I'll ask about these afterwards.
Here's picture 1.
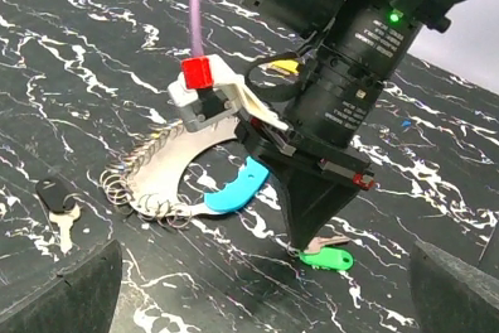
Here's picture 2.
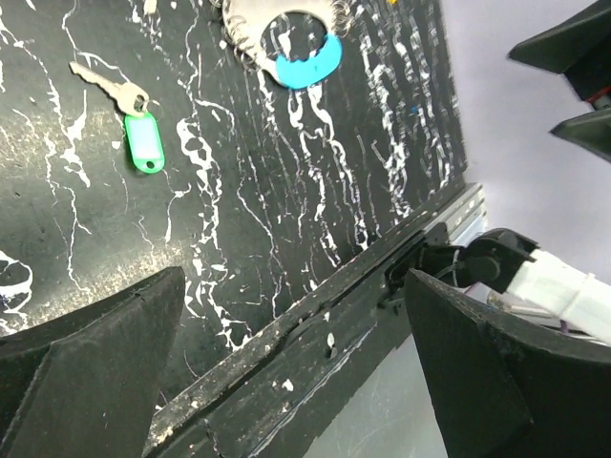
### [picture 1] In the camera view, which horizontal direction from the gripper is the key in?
Left.

